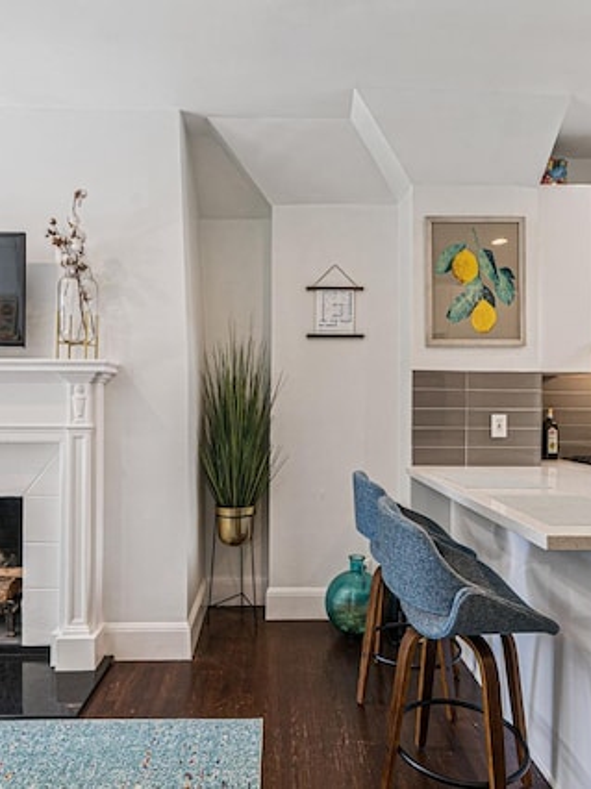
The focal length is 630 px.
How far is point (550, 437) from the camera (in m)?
3.45
